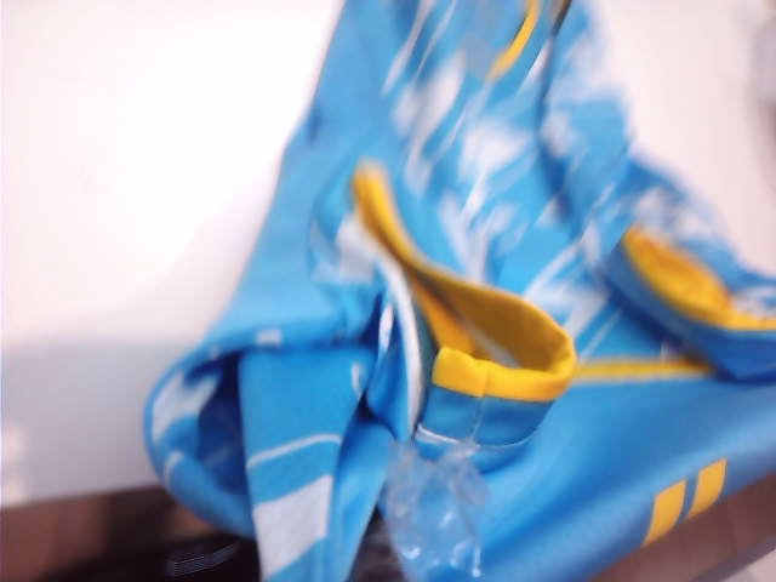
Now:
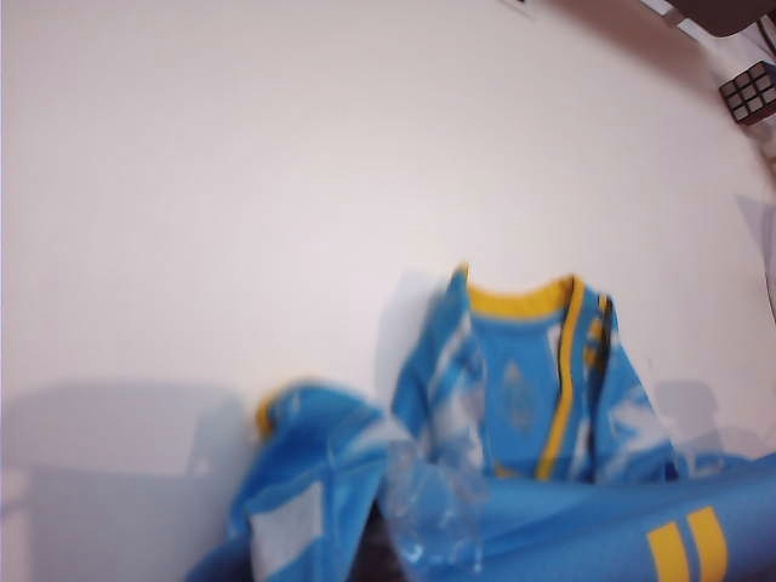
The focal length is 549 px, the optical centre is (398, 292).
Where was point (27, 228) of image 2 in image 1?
out of view
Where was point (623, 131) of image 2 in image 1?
out of view
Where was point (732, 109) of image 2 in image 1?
out of view
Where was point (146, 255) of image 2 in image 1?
out of view
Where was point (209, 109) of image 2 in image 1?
out of view
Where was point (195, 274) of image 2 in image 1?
out of view
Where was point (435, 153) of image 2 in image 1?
out of view
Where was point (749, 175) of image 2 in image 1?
out of view
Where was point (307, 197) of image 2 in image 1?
out of view
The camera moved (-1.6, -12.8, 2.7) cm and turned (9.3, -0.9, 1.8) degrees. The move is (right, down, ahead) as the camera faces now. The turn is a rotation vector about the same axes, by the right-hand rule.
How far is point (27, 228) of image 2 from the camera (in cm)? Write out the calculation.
Same point in image 1: out of view, so can't triangulate
Depth by eye ≈ 21.8 cm
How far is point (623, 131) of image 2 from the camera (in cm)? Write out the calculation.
Same point in image 1: out of view, so can't triangulate
Depth by eye ≈ 55.5 cm
